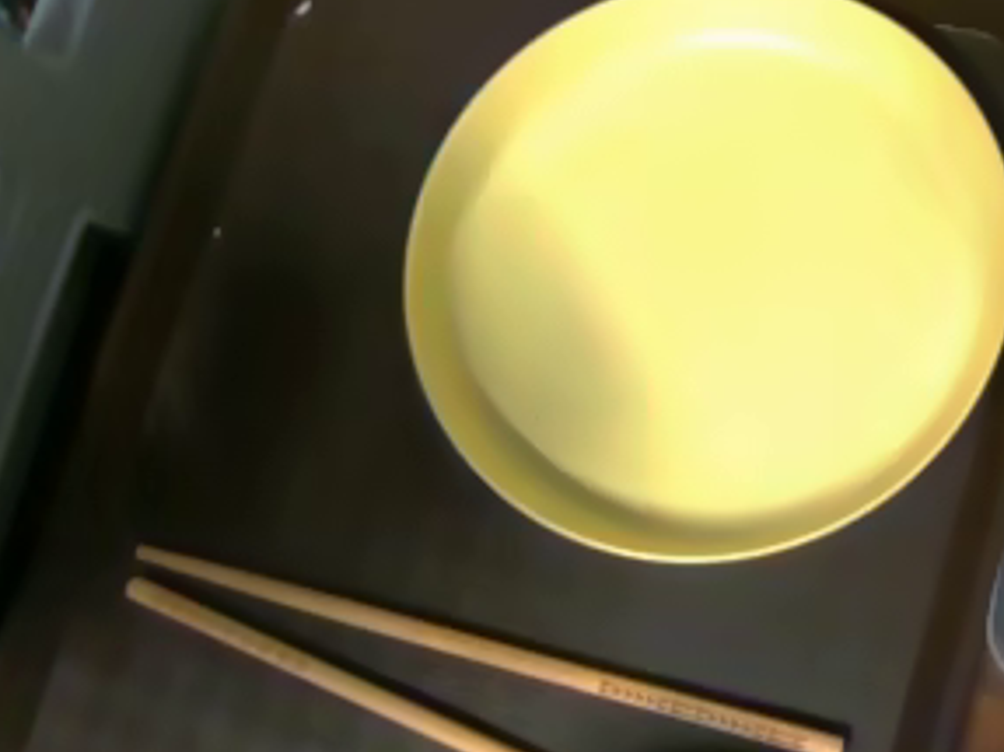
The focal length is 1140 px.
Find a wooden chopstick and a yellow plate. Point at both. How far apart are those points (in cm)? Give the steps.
Wooden chopstick: pixel (792, 736), depth ~ 32.9 cm
Yellow plate: pixel (711, 246), depth ~ 36.2 cm
Gap in the image plane ~ 15.0 cm
Depth gap = 36.2 - 32.9 = 3.3 cm
Total distance = sqrt(gap in the image plane**2 + depth gap**2) = sqrt(15.0**2 + 3.3**2) = 15.4 cm
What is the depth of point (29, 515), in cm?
38.7
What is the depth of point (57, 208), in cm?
37.0
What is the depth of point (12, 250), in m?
0.36
